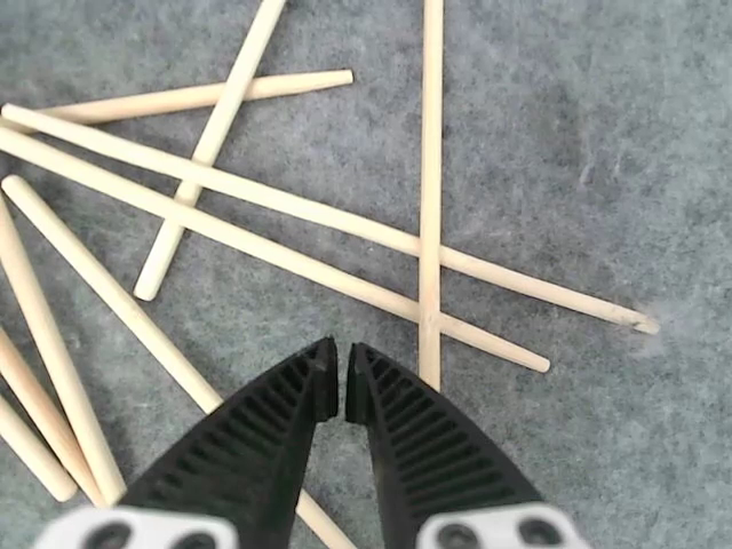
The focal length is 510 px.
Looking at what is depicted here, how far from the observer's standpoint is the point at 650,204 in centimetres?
16.9

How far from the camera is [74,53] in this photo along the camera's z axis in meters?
0.14

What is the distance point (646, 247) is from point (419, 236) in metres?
0.07

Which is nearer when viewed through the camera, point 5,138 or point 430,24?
point 5,138

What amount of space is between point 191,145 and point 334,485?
0.11m

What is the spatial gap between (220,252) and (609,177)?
12.4cm

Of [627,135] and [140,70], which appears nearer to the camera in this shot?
[140,70]

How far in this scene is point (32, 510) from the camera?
5.41 inches

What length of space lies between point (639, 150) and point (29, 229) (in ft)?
0.60

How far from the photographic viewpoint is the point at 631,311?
165 mm

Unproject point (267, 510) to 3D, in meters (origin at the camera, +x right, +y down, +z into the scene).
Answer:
(-0.017, 0.037, 0.081)

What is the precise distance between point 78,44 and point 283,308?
0.09 metres

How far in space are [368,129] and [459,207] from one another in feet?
0.12

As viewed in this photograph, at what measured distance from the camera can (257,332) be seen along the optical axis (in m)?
0.15

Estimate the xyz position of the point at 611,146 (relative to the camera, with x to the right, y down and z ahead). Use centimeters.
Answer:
(7.6, -4.2, 16.8)

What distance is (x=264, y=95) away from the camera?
15.1 cm

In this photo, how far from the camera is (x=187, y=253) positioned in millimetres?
147

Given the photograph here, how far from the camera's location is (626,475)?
164mm

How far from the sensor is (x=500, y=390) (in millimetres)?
159

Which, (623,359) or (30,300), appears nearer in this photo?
(30,300)

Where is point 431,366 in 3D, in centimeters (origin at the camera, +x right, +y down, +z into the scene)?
(1.6, 2.6, 14.9)
